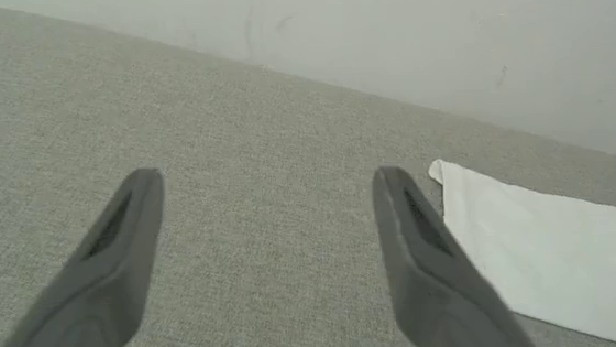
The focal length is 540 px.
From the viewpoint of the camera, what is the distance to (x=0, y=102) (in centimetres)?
29.7

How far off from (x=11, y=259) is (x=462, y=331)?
0.20 m

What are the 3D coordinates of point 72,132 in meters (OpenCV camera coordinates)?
(-0.127, -0.021, 0.286)

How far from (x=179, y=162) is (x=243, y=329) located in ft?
0.34

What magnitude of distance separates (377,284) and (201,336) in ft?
0.26

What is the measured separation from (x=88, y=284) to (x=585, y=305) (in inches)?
9.77

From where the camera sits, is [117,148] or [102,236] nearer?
[102,236]

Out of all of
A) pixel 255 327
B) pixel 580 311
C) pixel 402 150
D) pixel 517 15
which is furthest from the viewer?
pixel 517 15

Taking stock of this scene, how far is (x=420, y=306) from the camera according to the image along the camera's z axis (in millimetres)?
83

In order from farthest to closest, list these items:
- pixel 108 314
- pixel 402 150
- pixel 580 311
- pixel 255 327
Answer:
pixel 402 150 → pixel 580 311 → pixel 255 327 → pixel 108 314

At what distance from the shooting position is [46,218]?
23.4cm

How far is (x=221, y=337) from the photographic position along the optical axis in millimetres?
208

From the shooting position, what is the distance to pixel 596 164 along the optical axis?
39.4cm

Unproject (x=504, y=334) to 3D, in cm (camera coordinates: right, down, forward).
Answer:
(2.4, 2.0, 7.1)

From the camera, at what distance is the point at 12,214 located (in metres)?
0.23

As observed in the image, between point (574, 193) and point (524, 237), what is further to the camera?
point (574, 193)

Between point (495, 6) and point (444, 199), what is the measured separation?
11.35 inches

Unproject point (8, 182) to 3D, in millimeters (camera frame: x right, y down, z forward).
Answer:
(-139, 5, 247)

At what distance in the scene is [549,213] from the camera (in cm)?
31.5

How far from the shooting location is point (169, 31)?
550 millimetres

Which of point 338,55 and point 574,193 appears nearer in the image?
point 574,193

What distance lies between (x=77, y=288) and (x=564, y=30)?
0.54 metres

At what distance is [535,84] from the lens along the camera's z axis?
55.5 cm
